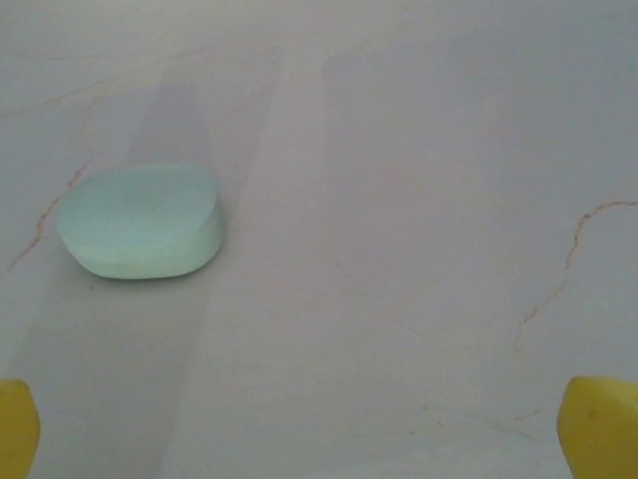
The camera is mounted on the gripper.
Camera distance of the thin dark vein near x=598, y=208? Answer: roughly 20 cm
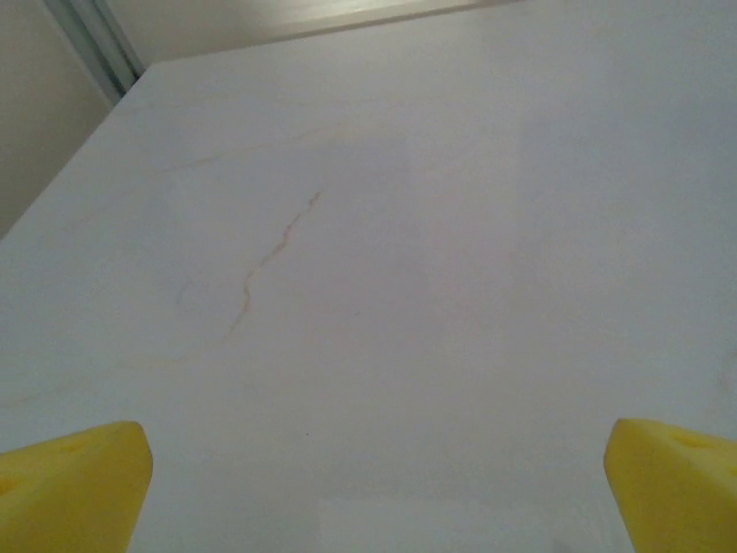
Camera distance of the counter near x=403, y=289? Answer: roughly 19 cm
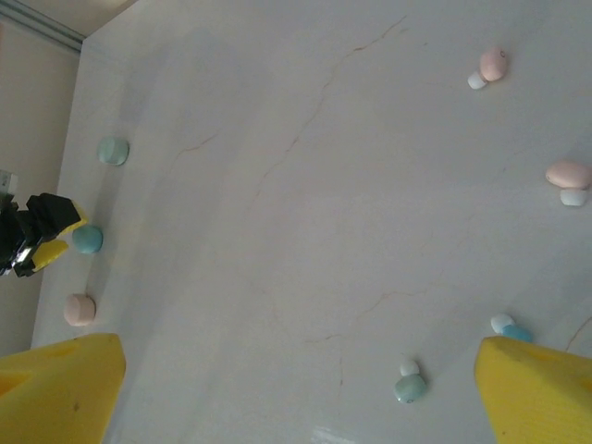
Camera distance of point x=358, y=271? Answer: roughly 28 cm
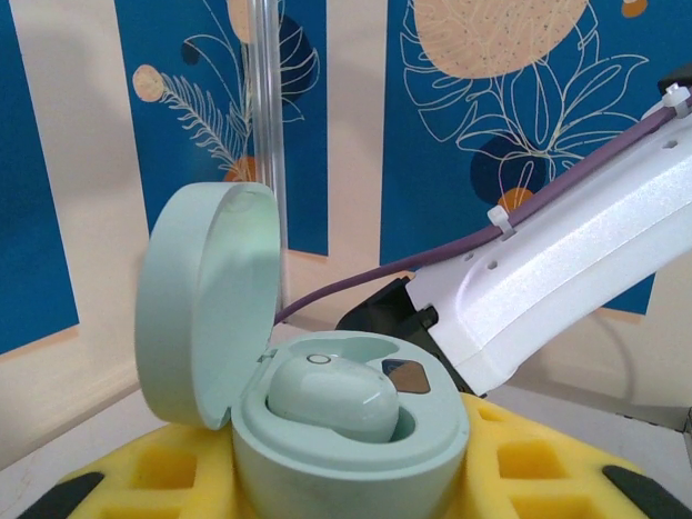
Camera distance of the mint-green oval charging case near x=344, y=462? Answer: roughly 6 cm
